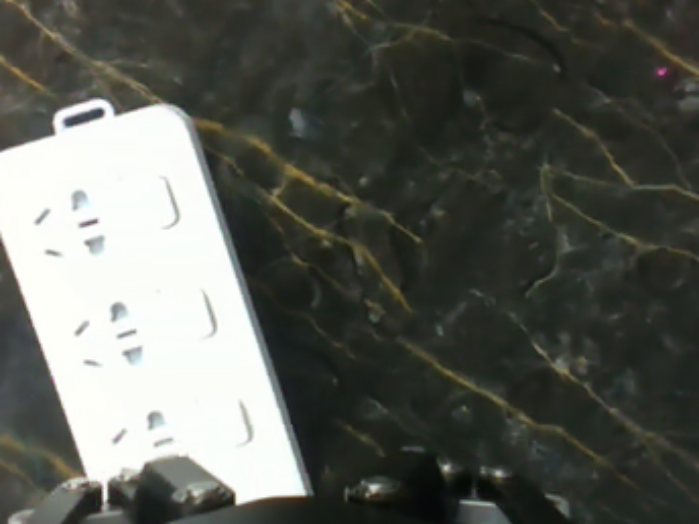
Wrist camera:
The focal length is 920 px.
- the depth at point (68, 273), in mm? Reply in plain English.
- Point (68, 273) has a depth from the camera of 318 millimetres.
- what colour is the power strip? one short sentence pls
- The power strip is white.
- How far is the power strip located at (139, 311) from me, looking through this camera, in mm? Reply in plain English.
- Relative to the camera, the power strip located at (139, 311) sits at a depth of 323 millimetres.
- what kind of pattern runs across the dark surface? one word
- Veins
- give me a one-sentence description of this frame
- A white power strip lies at an angle on a dark, veined stone-look surface, with black gripper parts along the bottom edge.
